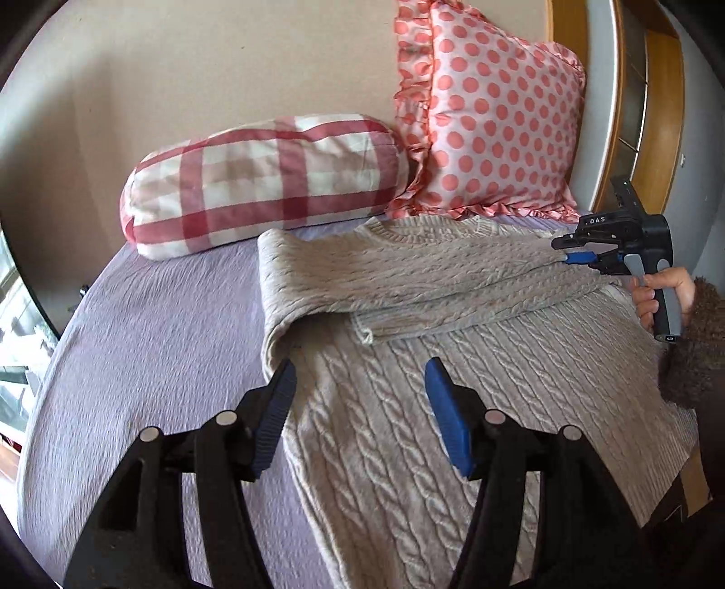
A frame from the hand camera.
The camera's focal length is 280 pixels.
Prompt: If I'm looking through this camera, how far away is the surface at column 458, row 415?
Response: 7.7 cm.

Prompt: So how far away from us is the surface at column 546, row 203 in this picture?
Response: 47.6 cm.

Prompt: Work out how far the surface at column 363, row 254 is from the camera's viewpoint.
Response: 32.1 cm.

